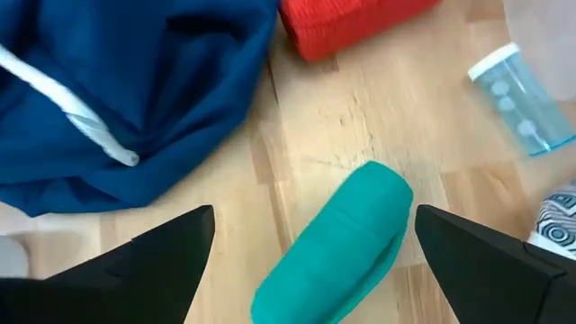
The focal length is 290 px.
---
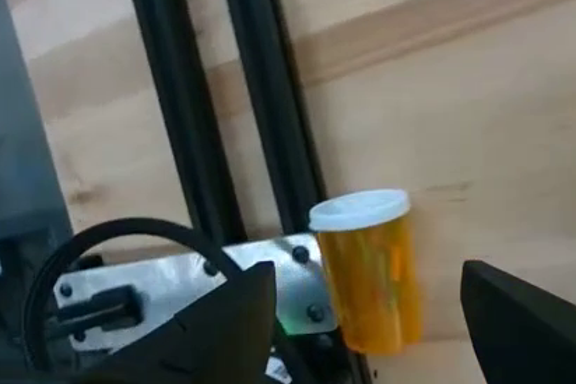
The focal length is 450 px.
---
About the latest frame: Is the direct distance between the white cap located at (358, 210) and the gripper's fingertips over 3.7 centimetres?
Yes
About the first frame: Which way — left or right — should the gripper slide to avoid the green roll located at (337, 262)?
Left
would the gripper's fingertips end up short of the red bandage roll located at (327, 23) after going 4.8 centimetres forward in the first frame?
Yes
